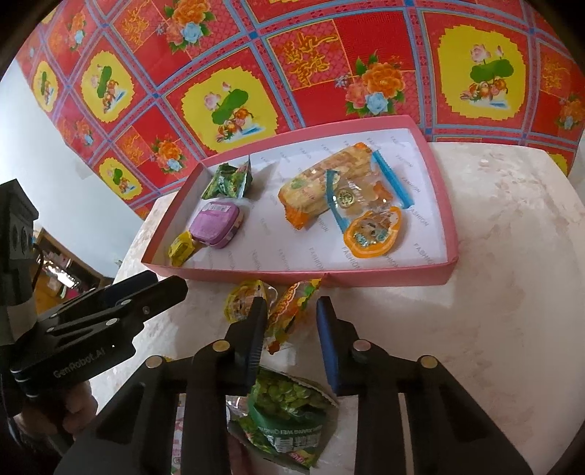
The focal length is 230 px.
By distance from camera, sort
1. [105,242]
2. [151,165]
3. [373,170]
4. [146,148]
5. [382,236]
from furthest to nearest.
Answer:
1. [105,242]
2. [151,165]
3. [146,148]
4. [373,170]
5. [382,236]

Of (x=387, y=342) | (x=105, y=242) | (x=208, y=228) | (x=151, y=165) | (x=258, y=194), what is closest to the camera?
(x=387, y=342)

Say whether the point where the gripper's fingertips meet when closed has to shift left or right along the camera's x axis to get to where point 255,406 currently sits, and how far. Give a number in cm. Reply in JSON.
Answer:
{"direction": "left", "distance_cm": 2.0}

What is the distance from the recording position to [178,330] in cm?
17.8

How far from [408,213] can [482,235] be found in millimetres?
64

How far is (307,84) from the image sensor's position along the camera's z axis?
7.26 inches

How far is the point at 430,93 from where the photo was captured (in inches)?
6.13

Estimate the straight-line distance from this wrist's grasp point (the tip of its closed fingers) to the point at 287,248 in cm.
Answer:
6.4

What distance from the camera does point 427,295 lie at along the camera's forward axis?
12.1cm

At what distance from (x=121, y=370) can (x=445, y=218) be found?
1.125 ft

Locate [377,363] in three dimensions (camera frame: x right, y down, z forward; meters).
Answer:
(0.029, 0.041, 0.065)

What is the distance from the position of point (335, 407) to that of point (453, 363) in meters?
0.074

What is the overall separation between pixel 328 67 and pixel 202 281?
0.787 ft

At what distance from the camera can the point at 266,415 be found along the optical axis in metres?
0.087

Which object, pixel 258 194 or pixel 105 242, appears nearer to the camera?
pixel 258 194

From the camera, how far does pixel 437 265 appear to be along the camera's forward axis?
3.91 inches

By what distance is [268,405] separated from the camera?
0.302ft

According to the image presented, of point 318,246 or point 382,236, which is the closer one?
point 382,236

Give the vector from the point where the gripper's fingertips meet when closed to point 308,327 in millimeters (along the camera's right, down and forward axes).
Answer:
(9, 18, 11)

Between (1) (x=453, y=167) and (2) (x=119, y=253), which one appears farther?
(2) (x=119, y=253)

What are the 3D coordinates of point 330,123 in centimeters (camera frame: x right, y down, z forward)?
(4.1, -13.3, 21.7)

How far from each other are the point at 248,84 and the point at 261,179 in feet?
0.369

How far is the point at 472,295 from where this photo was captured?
0.107 m

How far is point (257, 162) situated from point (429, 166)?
20.6cm

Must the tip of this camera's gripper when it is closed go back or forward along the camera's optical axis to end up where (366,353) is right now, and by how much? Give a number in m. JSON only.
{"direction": "back", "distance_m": 0.059}

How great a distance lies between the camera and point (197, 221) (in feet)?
0.741

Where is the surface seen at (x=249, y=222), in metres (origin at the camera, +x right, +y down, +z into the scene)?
(-0.043, -0.022, 0.219)
